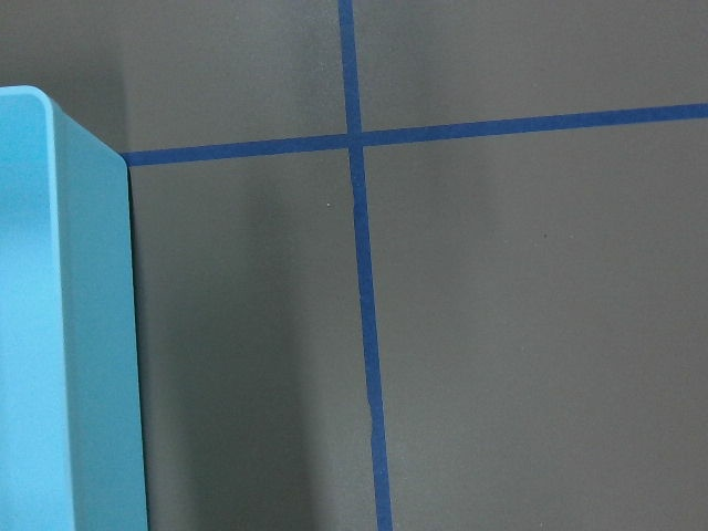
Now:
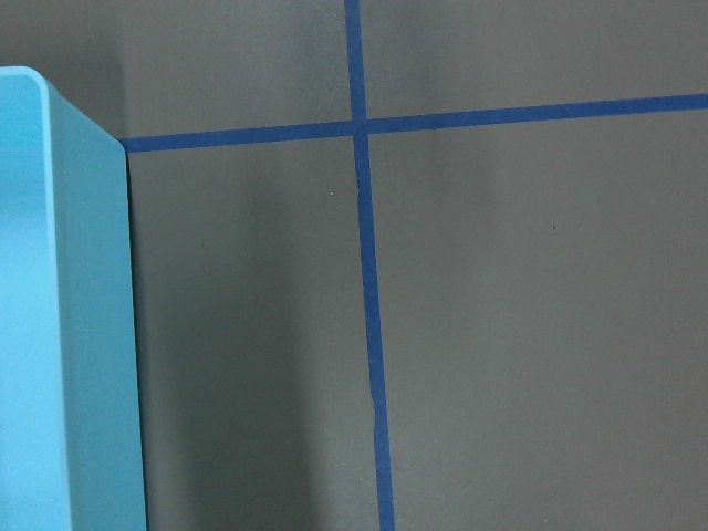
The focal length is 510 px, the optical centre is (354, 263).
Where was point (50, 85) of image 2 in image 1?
[54, 103]
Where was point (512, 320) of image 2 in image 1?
[506, 327]
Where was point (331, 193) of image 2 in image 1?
[327, 203]
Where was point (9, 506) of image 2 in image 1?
[13, 513]
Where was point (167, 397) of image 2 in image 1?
[168, 405]
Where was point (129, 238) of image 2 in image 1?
[131, 249]
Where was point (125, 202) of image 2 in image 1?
[127, 215]
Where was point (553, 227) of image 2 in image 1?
[545, 235]
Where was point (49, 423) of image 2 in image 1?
[52, 431]
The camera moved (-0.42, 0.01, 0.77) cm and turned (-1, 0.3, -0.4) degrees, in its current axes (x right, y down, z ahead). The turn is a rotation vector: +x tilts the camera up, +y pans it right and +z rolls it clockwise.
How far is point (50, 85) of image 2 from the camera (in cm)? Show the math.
Match in image 1: (54, 103)
Lens distortion: small
Without the rotation = (54, 103) rotated by (1, -0.3, 0.4) degrees = (50, 91)
Parallax in y = 91 - 85 = 6 px, too small to triangulate
Depth ≈ 26.0 cm
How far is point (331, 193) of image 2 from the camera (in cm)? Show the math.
Match in image 1: (327, 203)
Lens distortion: small
Without the rotation = (327, 203) rotated by (1, -0.3, 0.4) degrees = (325, 194)
Parallax in x = 325 - 331 = -6 px, too small to triangulate
Depth ≈ 35.8 cm
